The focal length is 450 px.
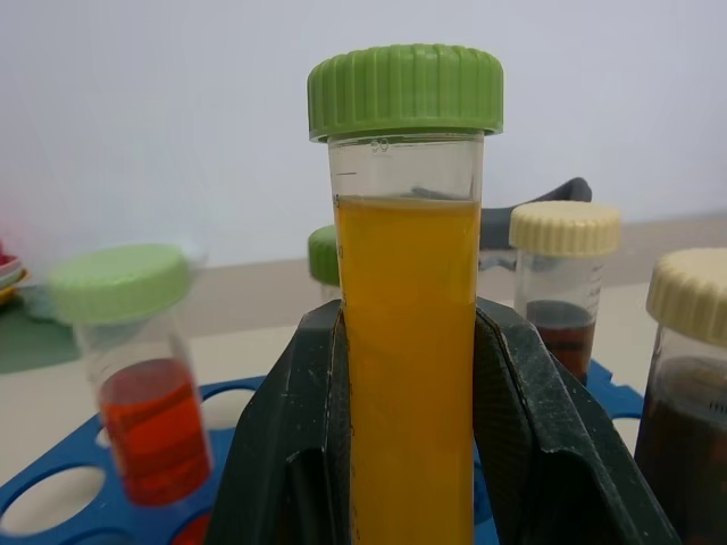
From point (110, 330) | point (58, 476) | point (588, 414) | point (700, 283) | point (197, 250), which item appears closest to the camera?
point (588, 414)

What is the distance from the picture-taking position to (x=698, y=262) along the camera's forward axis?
99 millimetres

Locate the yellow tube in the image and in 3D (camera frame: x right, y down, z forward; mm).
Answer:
[407, 374], at (8, 18, 80)

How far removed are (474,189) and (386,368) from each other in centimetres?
3.5

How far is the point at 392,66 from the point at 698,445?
10.1cm

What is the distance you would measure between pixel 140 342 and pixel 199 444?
1.64 inches

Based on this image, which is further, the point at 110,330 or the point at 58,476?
the point at 58,476

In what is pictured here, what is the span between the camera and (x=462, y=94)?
0.070 metres

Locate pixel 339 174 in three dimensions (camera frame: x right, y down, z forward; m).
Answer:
(-0.004, -0.018, 0.080)

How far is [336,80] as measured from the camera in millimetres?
72

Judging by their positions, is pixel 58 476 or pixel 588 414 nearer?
pixel 588 414

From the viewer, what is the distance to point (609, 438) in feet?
0.199

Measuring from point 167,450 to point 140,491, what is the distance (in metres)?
0.015

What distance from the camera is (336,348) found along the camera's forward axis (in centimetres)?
7.8

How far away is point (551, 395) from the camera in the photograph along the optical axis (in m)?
0.064

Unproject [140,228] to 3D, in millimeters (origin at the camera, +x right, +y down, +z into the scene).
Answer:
(-238, -49, 479)

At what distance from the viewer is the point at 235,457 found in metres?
0.061

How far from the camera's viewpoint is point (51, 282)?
0.358 feet
